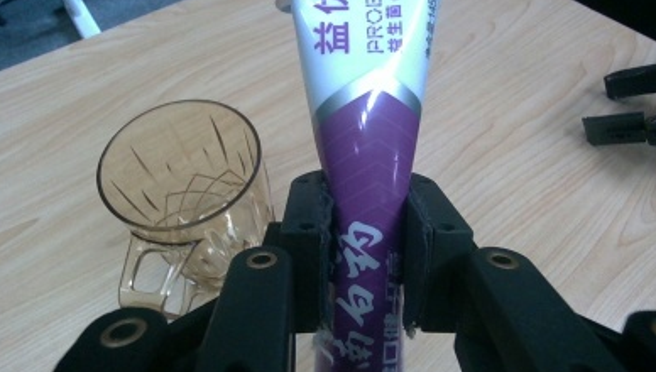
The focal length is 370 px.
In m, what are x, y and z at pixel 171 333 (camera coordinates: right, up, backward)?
(-0.027, -0.025, -0.061)

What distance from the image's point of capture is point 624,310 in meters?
0.234

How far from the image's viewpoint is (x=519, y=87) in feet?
1.132

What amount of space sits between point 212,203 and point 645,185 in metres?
0.333

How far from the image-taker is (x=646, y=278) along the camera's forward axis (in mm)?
246

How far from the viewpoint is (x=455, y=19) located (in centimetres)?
40.1

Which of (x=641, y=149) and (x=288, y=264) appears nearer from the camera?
(x=288, y=264)

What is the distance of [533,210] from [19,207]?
388mm

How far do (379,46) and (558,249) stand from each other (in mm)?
240

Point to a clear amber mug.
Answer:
(181, 195)

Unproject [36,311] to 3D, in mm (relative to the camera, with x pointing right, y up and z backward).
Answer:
(-189, -82, -232)

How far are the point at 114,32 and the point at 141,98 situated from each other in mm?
115

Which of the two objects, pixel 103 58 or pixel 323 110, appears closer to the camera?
pixel 323 110

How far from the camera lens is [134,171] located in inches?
7.79

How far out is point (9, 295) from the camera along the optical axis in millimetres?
238

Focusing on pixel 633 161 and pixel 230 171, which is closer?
pixel 230 171

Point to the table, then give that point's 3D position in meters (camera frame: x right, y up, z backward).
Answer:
(545,141), at (0.184, 0.038, -0.310)

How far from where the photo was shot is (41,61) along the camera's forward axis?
1.189 feet

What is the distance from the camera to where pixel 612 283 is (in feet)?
0.800

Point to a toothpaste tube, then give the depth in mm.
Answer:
(369, 149), 89 mm
